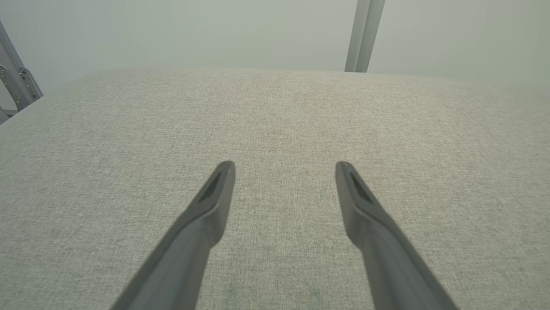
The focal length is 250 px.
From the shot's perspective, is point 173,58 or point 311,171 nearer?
point 311,171

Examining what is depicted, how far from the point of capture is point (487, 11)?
0.597 meters

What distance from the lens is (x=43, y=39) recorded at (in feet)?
2.047

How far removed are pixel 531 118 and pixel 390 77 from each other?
17.6 centimetres

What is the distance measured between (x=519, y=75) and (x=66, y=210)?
1032 mm

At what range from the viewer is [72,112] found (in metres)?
0.274

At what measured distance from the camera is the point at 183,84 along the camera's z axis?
0.324 meters

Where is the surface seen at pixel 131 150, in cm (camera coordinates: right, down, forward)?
(-12.7, -0.4, 22.5)

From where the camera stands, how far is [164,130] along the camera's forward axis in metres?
0.247

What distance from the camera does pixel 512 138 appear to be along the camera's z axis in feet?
0.826

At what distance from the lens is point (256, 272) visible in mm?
150

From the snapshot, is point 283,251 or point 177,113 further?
point 177,113

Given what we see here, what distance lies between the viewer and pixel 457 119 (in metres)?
0.276

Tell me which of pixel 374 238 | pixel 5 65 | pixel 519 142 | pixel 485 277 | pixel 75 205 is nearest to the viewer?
pixel 374 238

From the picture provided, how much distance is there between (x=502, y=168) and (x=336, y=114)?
6.21 inches

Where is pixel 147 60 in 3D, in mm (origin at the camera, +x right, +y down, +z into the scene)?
(-337, -253, 671)

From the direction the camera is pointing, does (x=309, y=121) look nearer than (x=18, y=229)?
No

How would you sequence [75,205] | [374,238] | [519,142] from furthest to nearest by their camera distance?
[519,142], [75,205], [374,238]

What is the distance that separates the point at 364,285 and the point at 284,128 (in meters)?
0.153

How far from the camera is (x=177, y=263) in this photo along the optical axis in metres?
0.067

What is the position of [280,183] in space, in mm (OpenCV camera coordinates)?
(5, 22, 197)

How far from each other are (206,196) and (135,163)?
155 millimetres

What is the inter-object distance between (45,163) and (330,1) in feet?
2.067
